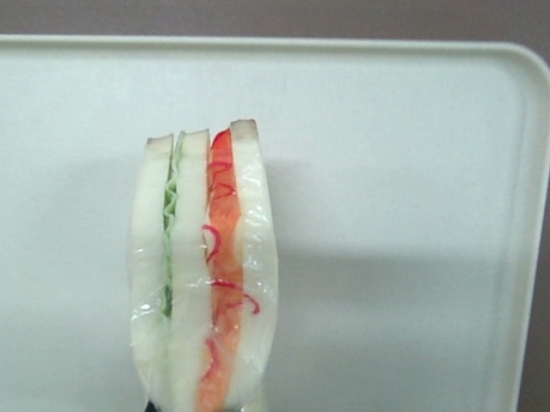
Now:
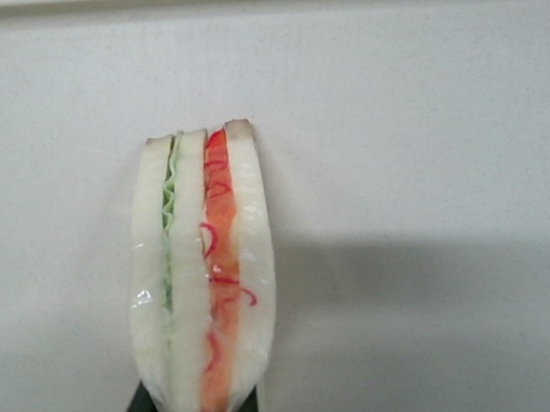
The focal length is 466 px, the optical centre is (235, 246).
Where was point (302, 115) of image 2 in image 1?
[284, 141]
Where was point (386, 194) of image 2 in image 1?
[345, 205]
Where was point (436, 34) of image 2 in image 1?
[387, 86]
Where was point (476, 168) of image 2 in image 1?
[412, 189]
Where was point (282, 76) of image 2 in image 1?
[269, 109]
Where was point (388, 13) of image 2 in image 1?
[352, 68]
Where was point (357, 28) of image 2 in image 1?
[329, 77]
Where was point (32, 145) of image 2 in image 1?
[68, 151]
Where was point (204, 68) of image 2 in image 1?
[209, 100]
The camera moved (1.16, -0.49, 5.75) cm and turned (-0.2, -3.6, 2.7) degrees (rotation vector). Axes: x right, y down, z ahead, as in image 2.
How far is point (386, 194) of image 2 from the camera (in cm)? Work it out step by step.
Match in image 1: (345, 205)
Lens distortion: small
Without the rotation = (345, 205) rotated by (0.2, 3.6, -2.7) degrees = (374, 197)
Parallax in x = 374 - 386 = -12 px
Pixels from centre = 374 - 235 = 139 px
Depth = (focal length * move right - pixels from centre * move ahead) / parallax = (466 * 1.16 - 139 * 5.75) / (-12) = (540.56 - 799.25) / (-12) = -258.69 / (-12) = 21.6 cm
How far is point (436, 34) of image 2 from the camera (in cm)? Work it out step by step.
Match in image 1: (387, 86)
Lens distortion: small
Without the rotation = (387, 86) rotated by (0.2, 3.6, -2.7) degrees = (412, 73)
Parallax in y = 73 - 34 = 39 px
Pixels from centre = 73 - 246 = -173 px
Depth = (focal length * move down - pixels from centre * move ahead) / parallax = (466 * (-0.49) - (-173) * 5.75) / 39 = (-228.34 - (-994.75)) / 39 = 766.41 / 39 = 19.7 cm
